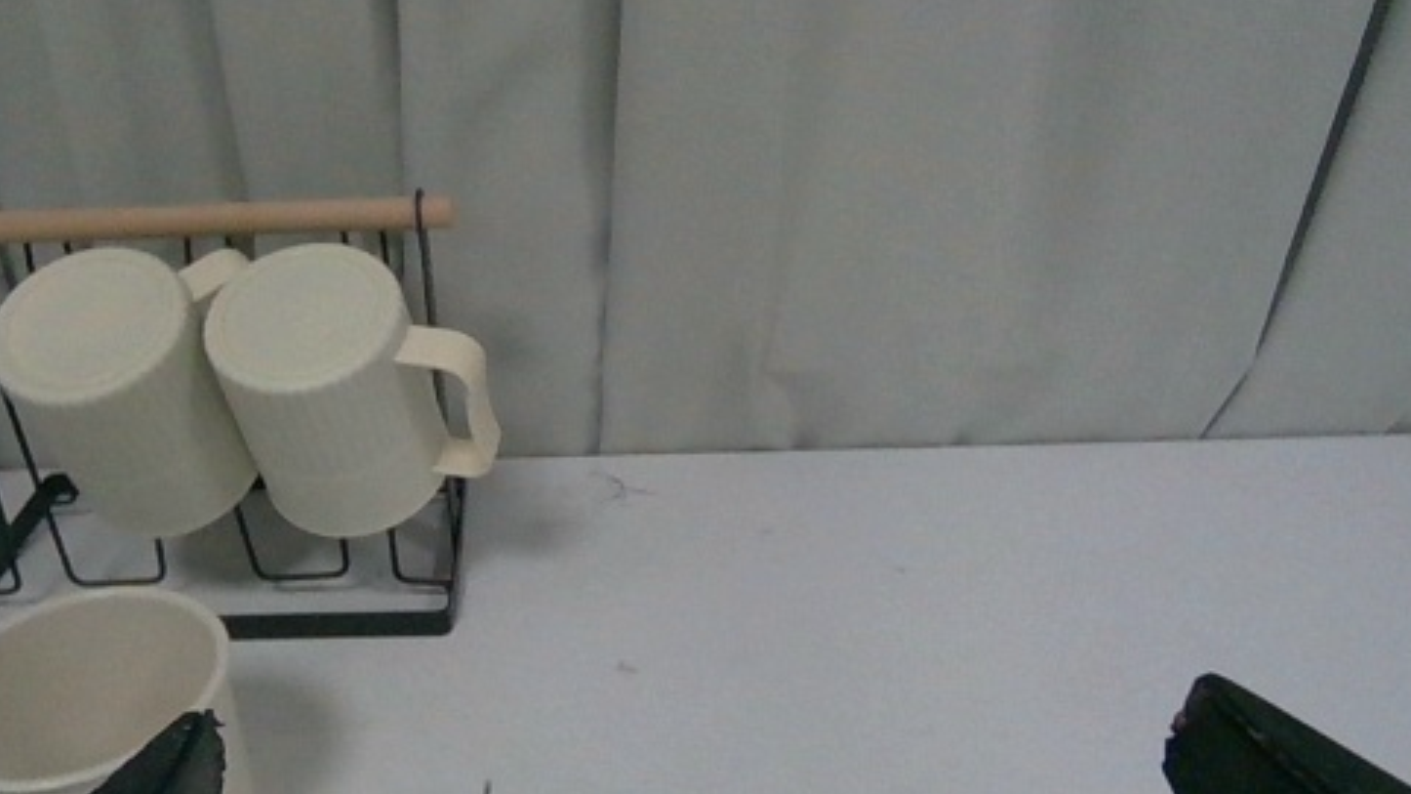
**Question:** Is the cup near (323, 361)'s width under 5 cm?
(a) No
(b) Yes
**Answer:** (a) No

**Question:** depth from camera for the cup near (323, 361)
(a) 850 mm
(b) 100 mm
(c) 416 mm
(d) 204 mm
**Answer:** (c) 416 mm

